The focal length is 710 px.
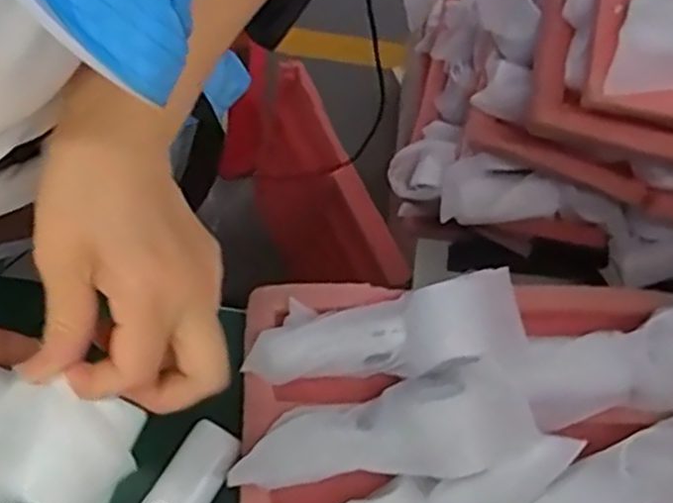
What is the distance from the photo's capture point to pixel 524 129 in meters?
0.656

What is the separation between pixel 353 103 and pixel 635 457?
38.65 inches

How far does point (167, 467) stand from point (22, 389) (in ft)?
0.748

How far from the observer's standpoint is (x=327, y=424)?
48.9 cm

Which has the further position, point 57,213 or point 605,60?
point 605,60

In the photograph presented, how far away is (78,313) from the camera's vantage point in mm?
296

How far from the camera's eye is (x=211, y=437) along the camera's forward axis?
51.0cm

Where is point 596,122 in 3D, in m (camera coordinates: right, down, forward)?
(0.204, -0.101, 0.580)

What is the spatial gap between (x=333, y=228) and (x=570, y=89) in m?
0.510

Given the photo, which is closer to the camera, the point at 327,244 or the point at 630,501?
the point at 630,501

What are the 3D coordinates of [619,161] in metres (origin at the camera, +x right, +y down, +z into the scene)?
(0.255, -0.080, 0.664)

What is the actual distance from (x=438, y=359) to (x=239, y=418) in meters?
0.150

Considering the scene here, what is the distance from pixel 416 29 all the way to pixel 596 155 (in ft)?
1.181

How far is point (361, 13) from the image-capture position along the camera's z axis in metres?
1.437

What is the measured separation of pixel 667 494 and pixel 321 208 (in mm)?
678

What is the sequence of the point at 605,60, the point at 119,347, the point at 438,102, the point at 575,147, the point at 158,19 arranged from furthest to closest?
the point at 438,102, the point at 575,147, the point at 605,60, the point at 119,347, the point at 158,19

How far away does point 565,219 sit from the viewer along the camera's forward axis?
761mm

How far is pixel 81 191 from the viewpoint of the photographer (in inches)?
11.55

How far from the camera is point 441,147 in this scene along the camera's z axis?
79.0cm

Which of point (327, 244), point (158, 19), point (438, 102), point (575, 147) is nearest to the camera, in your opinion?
point (158, 19)

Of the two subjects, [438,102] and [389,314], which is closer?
[389,314]

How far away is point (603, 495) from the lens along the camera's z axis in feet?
1.570

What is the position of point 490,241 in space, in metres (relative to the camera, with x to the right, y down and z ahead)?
(0.178, -0.011, 0.842)
